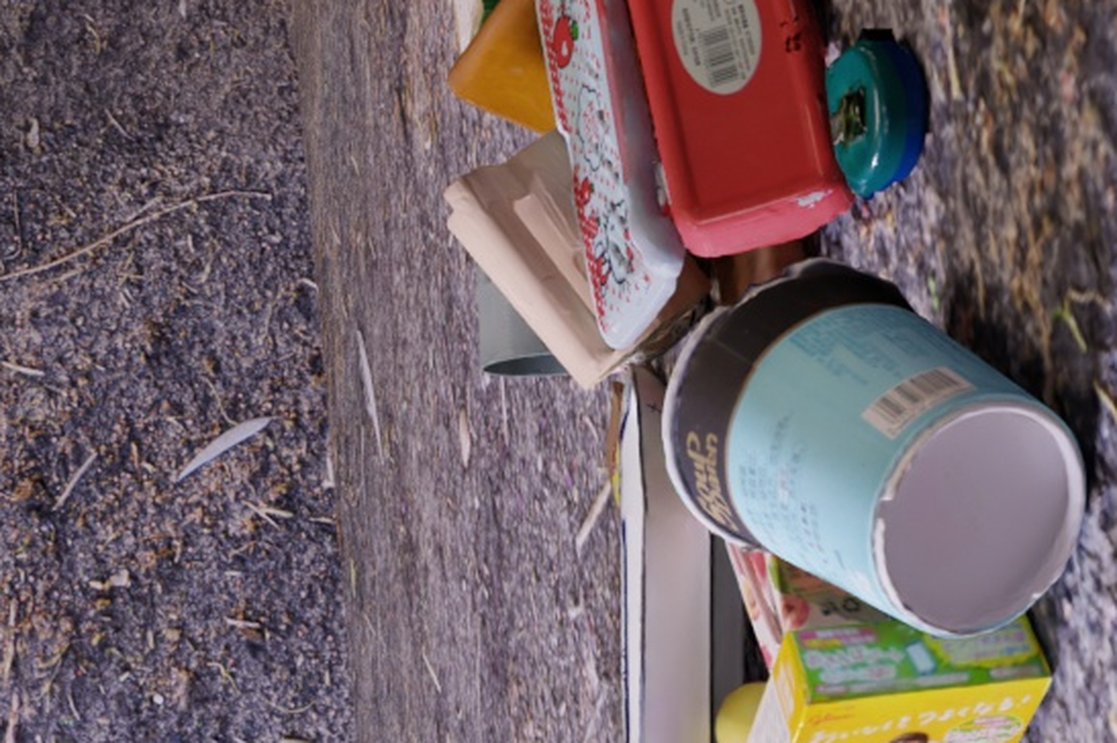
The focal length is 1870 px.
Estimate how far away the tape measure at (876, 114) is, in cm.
71.1
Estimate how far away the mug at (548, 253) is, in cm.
87.3
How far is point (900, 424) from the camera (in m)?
0.561
